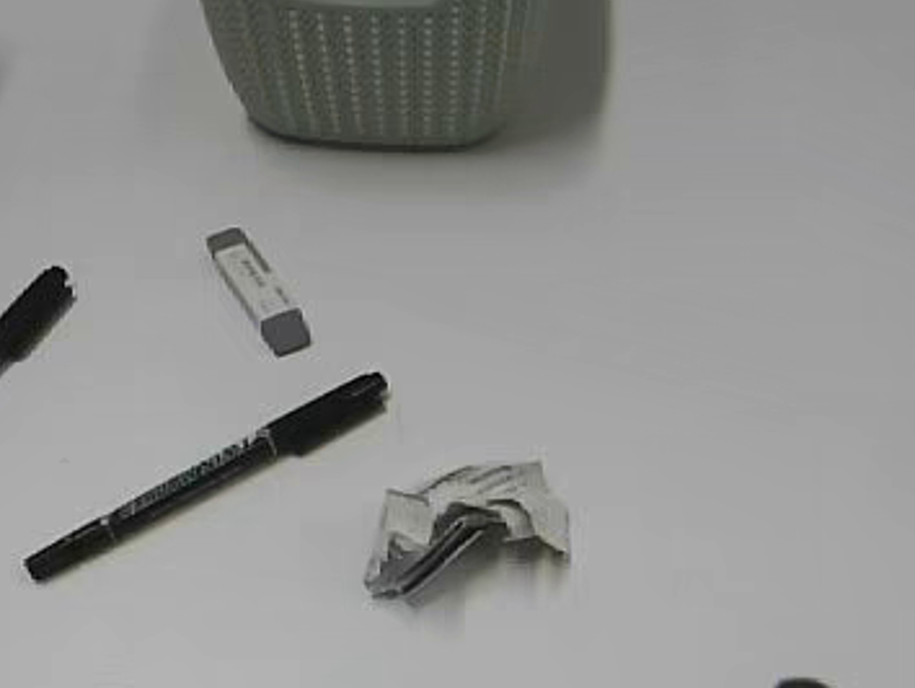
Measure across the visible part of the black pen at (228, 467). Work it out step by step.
True size ≈ 13.6 cm
Opposite edges: (30, 571), (385, 386)
Apparent size = √((385 − 30)² + (571 − 386)²) = 400 px
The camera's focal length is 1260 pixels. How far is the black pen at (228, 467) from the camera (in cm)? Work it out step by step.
Depth = focal length × true size ÷ apparent size = 1260 × 13.6 ÷ 400 = 42.8 cm
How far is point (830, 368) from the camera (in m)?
0.476
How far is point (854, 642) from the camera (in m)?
0.402
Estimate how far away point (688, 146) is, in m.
0.561
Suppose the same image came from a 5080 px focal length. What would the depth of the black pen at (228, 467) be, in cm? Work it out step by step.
Depth = focal length × true size ÷ apparent size = 5080 × 13.6 ÷ 400 = 172.7 cm
